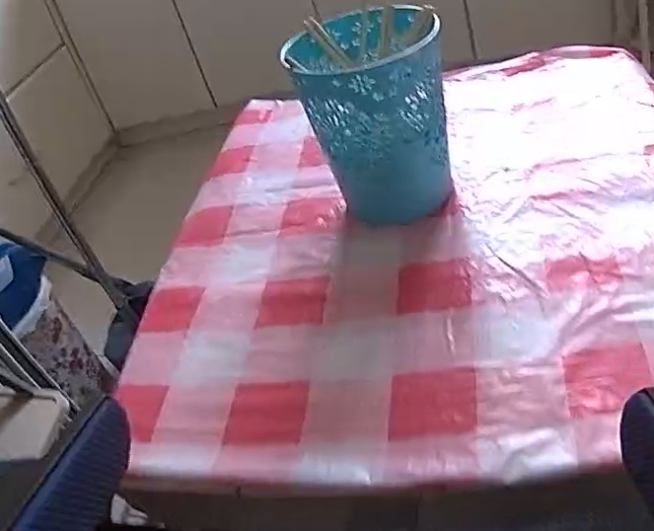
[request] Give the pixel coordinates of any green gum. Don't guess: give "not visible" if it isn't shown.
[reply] not visible
[request] Which lies at a shorter distance from the camera: the surface at (x=488, y=72) or the blue basket located at (x=376, y=121)? Don't guess: give "not visible" if it isn't shown.
[reply] blue basket located at (x=376, y=121)
[request] What's the depth of the surface at (x=21, y=166) in this frame? Report lengths in cm.
[reply] 143.3
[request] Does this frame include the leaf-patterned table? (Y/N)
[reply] N
